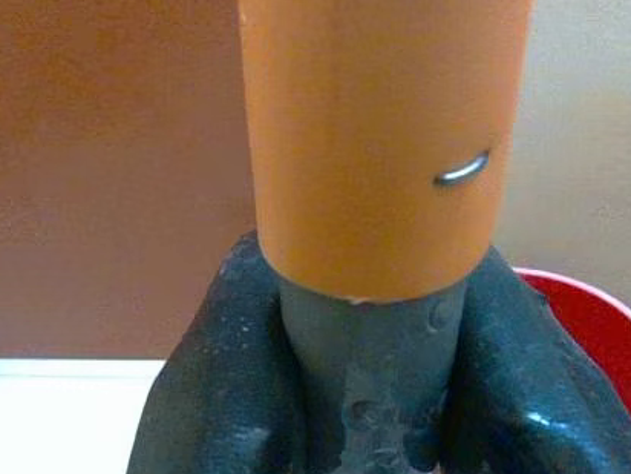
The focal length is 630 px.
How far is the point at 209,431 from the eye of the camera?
0.06m

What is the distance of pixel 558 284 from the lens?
0.73 metres

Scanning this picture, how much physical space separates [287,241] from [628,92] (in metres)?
0.72

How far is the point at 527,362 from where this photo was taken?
6.4cm

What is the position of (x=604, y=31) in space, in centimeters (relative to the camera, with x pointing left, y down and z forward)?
(-29.4, -20.9, 63.2)

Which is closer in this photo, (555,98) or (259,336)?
(259,336)

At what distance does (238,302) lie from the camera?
7.0cm

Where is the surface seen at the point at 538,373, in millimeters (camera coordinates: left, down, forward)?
(-22, 14, 63)

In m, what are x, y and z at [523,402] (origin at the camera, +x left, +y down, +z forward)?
(-0.020, 0.016, 0.061)

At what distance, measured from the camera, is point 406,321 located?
6.1 cm

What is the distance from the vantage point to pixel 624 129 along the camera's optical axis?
70.2 cm

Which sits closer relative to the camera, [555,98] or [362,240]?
[362,240]

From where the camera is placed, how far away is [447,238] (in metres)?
0.06

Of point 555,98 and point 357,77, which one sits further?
point 555,98

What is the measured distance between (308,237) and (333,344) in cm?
1.2

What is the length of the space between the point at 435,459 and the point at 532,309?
24mm

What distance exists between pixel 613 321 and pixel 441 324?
28.49 inches

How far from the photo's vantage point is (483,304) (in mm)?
70

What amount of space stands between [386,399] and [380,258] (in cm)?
1.9

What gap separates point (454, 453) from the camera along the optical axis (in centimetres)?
7.2

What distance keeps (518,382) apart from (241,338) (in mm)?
28
